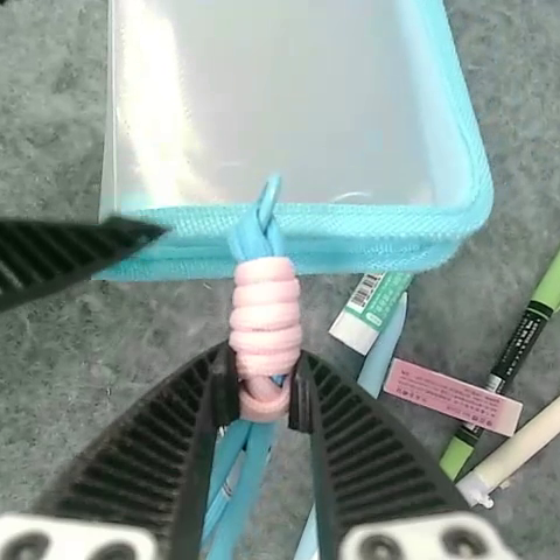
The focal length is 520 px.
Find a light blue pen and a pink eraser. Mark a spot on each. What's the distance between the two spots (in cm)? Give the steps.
Light blue pen: pixel (377, 338), depth: about 23.8 cm
Pink eraser: pixel (453, 398), depth: about 23.4 cm
Gap across the image: about 4.2 cm
Depth gap = 23.8 - 23.4 = 0.4 cm
Straight-line distance = sqrt(gap across the image^2 + depth gap^2) = sqrt(4.2^2 + 0.4^2) = 4.2 cm
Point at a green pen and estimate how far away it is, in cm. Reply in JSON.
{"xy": [523, 333], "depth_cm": 25.0}
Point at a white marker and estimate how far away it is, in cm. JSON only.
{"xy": [529, 448], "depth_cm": 24.9}
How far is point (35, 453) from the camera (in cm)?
22.6
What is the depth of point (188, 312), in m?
0.236
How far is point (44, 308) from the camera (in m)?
0.227
